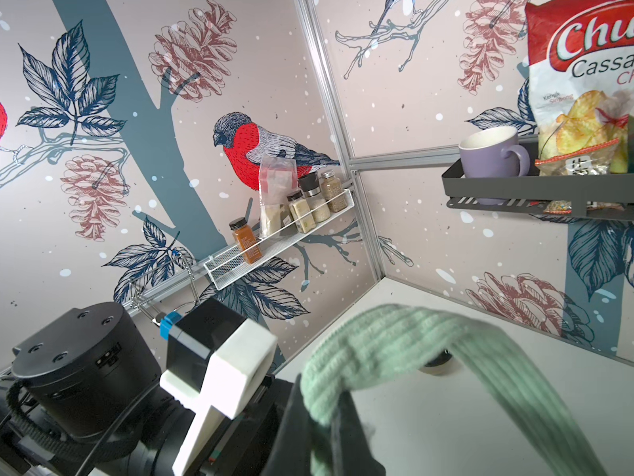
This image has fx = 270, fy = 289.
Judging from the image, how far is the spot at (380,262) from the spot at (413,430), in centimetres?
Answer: 57.1 centimetres
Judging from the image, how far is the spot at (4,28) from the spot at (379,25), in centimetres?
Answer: 72.7 centimetres
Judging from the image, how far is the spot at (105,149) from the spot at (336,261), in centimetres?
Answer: 69.9 centimetres
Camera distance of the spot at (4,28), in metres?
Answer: 0.468 metres
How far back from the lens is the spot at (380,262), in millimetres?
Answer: 1040 millimetres
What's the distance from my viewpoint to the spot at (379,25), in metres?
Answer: 0.630 metres
